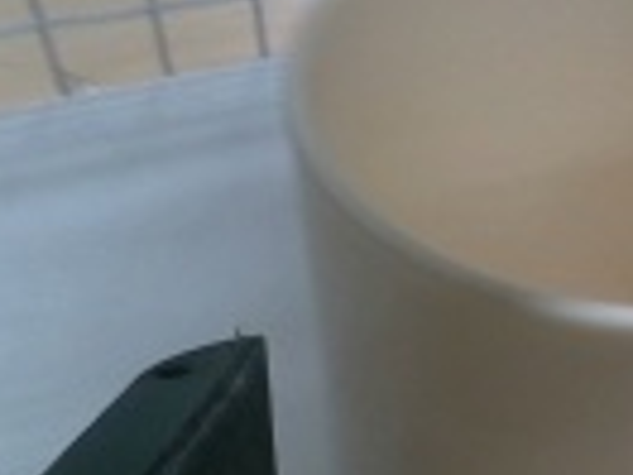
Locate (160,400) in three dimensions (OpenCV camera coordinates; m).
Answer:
(-0.013, 0.014, 0.090)

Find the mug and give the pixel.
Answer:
(621, 271)

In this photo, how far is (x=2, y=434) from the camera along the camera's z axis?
0.207 m

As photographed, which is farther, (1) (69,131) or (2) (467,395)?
(1) (69,131)

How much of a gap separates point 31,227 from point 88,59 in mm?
78

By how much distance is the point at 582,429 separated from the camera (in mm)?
115

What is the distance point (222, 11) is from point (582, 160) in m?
0.169

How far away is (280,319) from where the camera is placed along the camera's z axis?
0.725 ft

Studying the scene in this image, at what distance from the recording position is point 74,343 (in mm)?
221

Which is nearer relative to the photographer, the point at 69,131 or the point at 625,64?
the point at 625,64

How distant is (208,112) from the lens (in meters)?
0.269

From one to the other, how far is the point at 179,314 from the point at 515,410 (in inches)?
4.66

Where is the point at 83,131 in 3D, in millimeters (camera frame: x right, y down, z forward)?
(-54, -24, 268)

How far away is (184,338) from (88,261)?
0.105 feet

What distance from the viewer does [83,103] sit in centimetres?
27.6

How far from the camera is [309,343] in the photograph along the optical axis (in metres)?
0.215

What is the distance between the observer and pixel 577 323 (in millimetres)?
104
